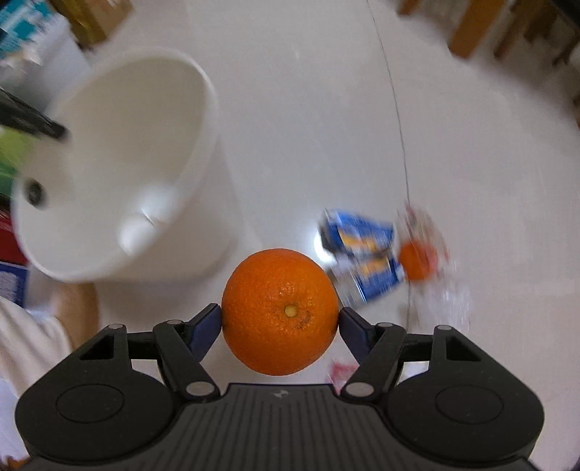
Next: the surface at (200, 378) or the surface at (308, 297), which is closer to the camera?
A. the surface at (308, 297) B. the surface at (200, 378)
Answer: B.
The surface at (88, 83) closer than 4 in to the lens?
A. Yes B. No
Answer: B.
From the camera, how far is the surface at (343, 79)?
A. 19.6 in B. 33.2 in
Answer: A.
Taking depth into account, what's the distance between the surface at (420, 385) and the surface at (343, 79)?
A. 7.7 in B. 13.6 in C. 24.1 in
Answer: C.
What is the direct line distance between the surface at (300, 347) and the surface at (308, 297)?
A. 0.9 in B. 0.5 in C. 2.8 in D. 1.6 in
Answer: A.
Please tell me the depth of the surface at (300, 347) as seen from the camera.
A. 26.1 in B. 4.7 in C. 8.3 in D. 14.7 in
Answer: B.
